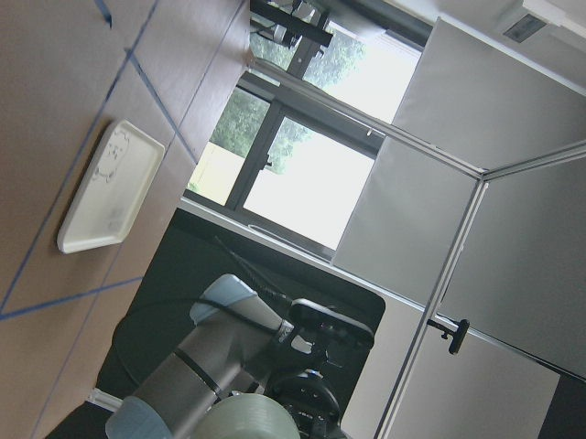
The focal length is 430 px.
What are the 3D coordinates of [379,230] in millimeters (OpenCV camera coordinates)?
(517, 54, 2560)

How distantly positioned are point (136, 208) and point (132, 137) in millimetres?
225

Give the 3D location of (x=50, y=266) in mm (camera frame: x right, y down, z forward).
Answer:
(-373, 69, 654)

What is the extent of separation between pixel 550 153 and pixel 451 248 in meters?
0.41

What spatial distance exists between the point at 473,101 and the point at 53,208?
8.574ft

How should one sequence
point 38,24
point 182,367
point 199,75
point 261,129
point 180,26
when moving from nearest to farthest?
point 38,24 < point 182,367 < point 180,26 < point 199,75 < point 261,129

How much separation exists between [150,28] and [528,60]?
2719 mm

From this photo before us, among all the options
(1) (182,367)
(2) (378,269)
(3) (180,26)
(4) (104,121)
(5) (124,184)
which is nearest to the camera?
(1) (182,367)

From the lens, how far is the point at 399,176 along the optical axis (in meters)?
2.58

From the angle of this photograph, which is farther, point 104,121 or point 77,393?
point 77,393

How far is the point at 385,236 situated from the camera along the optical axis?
2561 millimetres

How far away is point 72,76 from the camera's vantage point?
487 mm

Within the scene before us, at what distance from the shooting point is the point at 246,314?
585 millimetres

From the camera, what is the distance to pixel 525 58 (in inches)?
104.10

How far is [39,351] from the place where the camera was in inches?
30.19

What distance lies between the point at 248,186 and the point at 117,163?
2051 millimetres

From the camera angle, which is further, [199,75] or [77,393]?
[77,393]

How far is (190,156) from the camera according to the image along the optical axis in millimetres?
1253

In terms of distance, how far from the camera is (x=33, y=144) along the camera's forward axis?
1.548 ft

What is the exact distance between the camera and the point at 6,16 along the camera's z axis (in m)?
0.35

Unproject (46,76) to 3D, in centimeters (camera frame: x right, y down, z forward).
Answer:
(-25.6, -15.1, 44.0)

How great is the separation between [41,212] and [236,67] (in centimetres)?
90.3

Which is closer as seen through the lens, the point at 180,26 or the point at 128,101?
the point at 128,101
